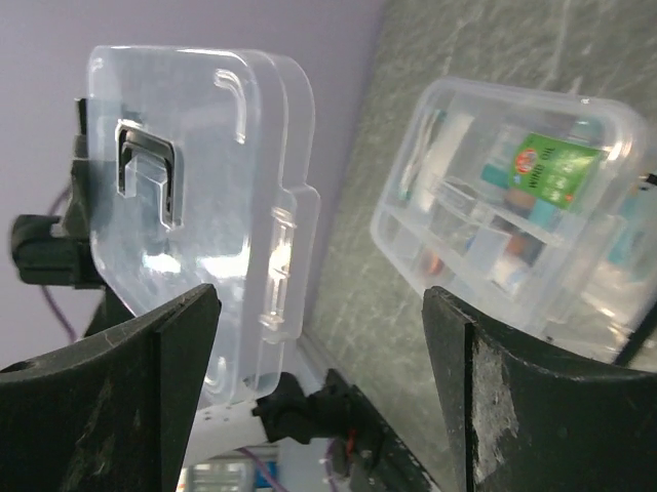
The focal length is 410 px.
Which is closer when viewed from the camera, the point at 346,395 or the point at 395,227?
the point at 395,227

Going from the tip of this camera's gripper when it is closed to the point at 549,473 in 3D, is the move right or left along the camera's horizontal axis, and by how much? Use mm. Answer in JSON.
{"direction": "right", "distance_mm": 38}

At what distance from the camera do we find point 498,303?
0.805 ft

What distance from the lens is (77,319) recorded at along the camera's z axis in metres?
0.70

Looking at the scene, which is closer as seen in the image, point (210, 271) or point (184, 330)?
point (184, 330)

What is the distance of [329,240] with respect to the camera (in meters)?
0.84

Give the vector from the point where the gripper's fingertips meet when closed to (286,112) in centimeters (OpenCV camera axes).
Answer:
(-1.5, -6.6, 0.1)

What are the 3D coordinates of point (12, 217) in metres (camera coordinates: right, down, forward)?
(-0.523, -0.041, 0.645)

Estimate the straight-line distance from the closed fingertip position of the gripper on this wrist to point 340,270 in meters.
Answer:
0.62

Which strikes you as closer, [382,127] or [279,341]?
[279,341]

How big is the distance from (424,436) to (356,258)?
32.5 centimetres

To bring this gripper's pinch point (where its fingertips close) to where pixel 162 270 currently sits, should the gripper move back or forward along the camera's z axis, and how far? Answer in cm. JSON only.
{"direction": "forward", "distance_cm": 8.2}

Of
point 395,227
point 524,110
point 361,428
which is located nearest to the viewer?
point 524,110

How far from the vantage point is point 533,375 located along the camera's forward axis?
0.07 meters

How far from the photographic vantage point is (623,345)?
0.946 feet

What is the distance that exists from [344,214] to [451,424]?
2.293 feet

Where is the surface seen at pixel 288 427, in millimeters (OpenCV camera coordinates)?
(-64, 251, 544)

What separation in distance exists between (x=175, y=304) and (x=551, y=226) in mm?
196

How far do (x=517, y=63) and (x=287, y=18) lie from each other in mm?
503

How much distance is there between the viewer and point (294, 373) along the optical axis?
2.890 ft

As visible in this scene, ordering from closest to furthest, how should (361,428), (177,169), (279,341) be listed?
1. (279,341)
2. (177,169)
3. (361,428)

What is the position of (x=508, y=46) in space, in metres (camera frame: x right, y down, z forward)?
(0.198, -0.226, 0.459)

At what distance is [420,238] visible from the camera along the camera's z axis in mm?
336

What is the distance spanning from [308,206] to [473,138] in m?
0.20

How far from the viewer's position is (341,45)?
817 mm

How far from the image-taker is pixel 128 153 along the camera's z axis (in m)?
0.24

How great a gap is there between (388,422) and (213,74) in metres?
0.49
